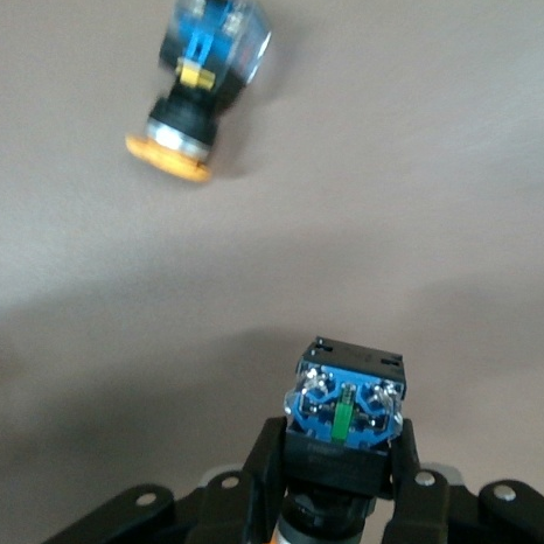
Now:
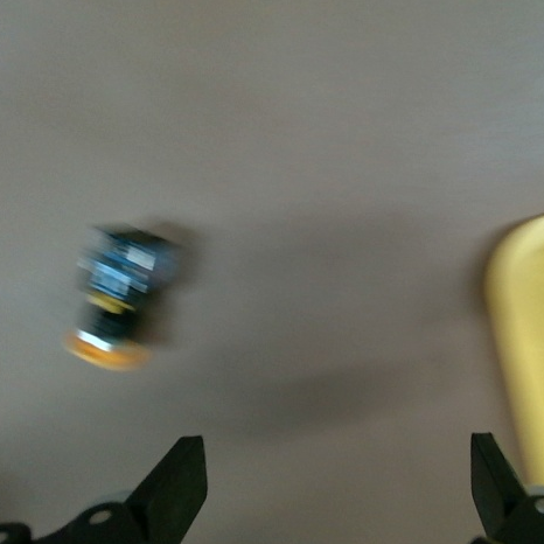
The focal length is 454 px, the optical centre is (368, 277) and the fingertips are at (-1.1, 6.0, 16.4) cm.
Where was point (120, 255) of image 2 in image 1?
[216, 14]
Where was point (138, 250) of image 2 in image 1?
[233, 9]
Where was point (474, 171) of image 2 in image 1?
out of view
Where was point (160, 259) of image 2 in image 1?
[253, 30]
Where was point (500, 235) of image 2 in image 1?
out of view
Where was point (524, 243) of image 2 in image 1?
out of view
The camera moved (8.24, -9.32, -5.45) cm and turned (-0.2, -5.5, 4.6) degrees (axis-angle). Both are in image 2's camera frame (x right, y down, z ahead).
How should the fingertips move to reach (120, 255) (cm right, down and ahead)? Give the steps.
In image 1: (216, 14)
Lens distortion: small
Corrected for the turn = (216, 14) rotated by (0.2, 5.5, -4.6) degrees = (243, 30)
Shift in y = 30 - 255 = -225 px
Pixels from centre = 30 - 277 = -247 px
Depth = (focal length * move down - pixels from centre * move ahead) / shift = (454 * (-9.32) - (-247) * (-5.45)) / (-225) = (-4231.28 - 1346.15) / (-225) = -5577.43 / (-225) = 24.8 cm
Right of the camera ~ -13.7 cm
Down from the camera ~ -1.2 cm
From the fingertips = (right, down, depth) - fingertips = (-13.7, -1.2, 24.8) - (-1.1, 6.0, 16.4) = (-12.6, -7.2, 8.4) cm
If I closed now, would that point be between the fingertips? no
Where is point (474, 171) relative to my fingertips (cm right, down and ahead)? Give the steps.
In image 1: out of view, so can't triangulate
Estimated depth ~ 25.4 cm
Right of the camera = (x - centre x) * depth / focal length = (474 - 368) * 25.4 / 454 = 5.9 cm
Down from the camera = (y - centre y) * depth / focal length = (171 - 277) * 25.4 / 454 = -5.9 cm
From the fingertips = (right, down, depth) - fingertips = (5.9, -5.9, 25.4) - (-1.1, 6.0, 16.4) = (7.0, -11.9, 9.0) cm
If I closed now, would that point be between the fingertips? no
